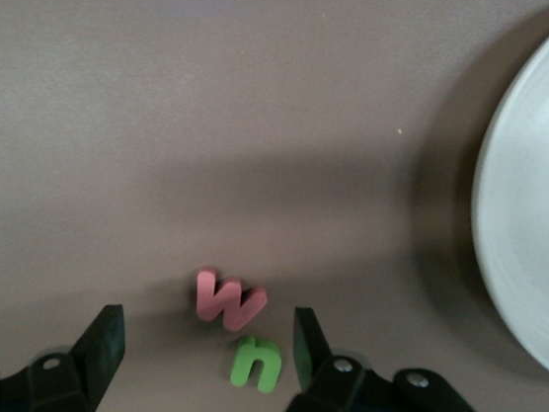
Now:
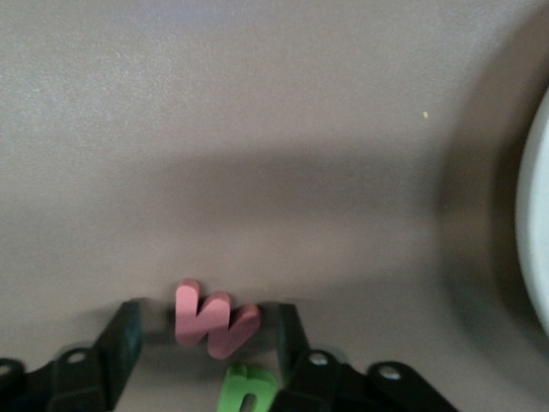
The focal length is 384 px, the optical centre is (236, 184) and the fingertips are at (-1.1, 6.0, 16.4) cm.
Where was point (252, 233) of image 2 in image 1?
[259, 228]
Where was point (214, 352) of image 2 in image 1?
[228, 325]
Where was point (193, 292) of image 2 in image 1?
[211, 277]
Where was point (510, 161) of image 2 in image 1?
[470, 168]
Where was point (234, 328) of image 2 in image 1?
[245, 306]
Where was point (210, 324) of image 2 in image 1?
[225, 303]
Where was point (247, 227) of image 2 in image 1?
[255, 223]
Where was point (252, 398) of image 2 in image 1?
[259, 364]
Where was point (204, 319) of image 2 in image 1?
[220, 299]
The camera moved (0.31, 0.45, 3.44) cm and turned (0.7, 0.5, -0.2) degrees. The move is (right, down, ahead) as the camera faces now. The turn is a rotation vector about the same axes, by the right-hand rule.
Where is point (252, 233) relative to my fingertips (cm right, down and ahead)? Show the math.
Same point in image 1: (259, 228)
Lens distortion: small
Corrected for the turn = (259, 228) rotated by (-0.7, -0.5, 0.2) degrees = (256, 233)
Parallax in x = 256 - 252 = 4 px, too small to triangulate
Depth ≈ 15.4 cm
Right of the camera = (x - centre x) · depth / focal length = (252 - 236) · 15.4 / 384 = 0.6 cm
Down from the camera = (y - centre y) · depth / focal length = (233 - 184) · 15.4 / 384 = 2.0 cm
Offset = (right, down, depth) - fingertips = (0.6, 2.0, 15.4) - (-1.1, 6.0, 16.4) = (1.7, -4.0, -1.0) cm
Between the fingers? no
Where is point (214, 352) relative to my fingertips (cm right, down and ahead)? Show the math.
Same point in image 1: (228, 325)
Lens distortion: small
Corrected for the turn = (228, 325) rotated by (-0.7, -0.5, 0.2) degrees = (224, 330)
Parallax in y = 330 - 352 = -22 px
Pixels from centre = 330 - 184 = 146 px
Depth = (focal length · move down - pixels from centre · move ahead) / parallax = (384 · 0.45 - 146 · 3.44) / (-22) = (172.8 - 502.24) / (-22) = -329.44 / (-22) = 15.0 cm
Right of the camera = (x - centre x) · depth / focal length = (214 - 236) · 15.0 / 384 = -0.9 cm
Down from the camera = (y - centre y) · depth / focal length = (352 - 184) · 15.0 / 384 = 6.6 cm
Offset = (right, down, depth) - fingertips = (-0.9, 6.6, 15.0) - (-1.1, 6.0, 16.4) = (0.2, 0.6, -1.4) cm
Between the fingers? yes
